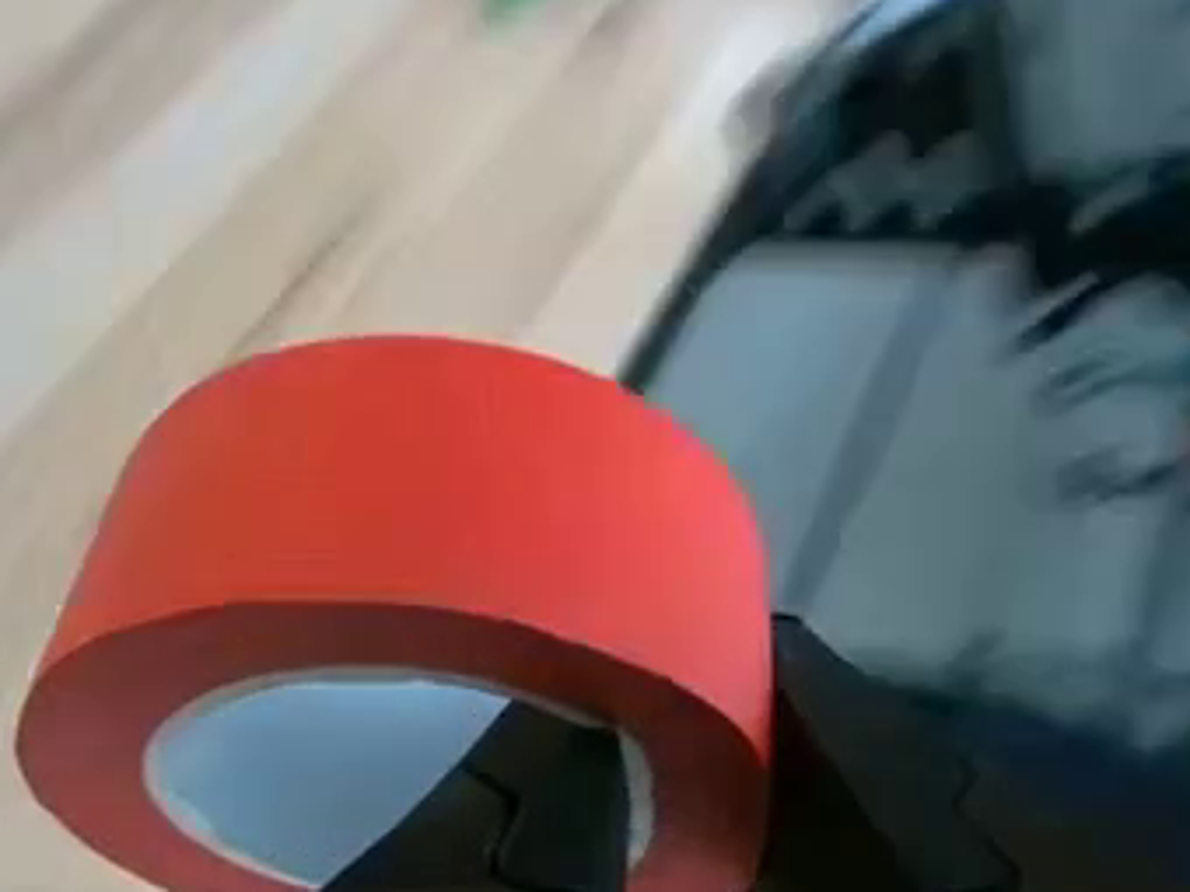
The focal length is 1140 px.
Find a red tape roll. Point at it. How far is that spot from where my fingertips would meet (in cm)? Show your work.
Where the fingertips would meet: at (673, 661), depth: about 11.0 cm
Red tape roll: at (407, 505), depth: about 7.2 cm
Ahead = object depth - fingertip depth = 7.2 - 11.0 = -3.8 cm
Right of the fingertips: about -2.0 cm
Down from the fingertips: about -1.6 cm
Total distance = sqrt(ahead^2 + right^2 + down^2) = sqrt((-3.8)^2 + (-2.0)^2 + (-1.6)^2) = 4.6 cm
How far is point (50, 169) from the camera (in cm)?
21.7
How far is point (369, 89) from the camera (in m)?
0.28
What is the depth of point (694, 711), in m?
0.08
